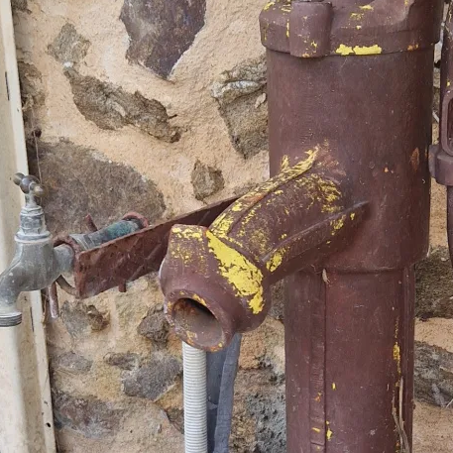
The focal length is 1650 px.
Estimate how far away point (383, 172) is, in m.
1.275
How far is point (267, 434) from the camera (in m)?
1.747
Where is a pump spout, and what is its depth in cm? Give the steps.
Position in the image: (254, 249)
Endpoints: (169, 324), (344, 173)
Apparent size = √((344 - 169)² + (324 - 173)²) = 231 px
Physical size ≈ 16.6 cm
Depth = focal length · physical size / apparent size = 1650 · 16.6 / 231 = 118.6 cm
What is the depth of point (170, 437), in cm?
180.5
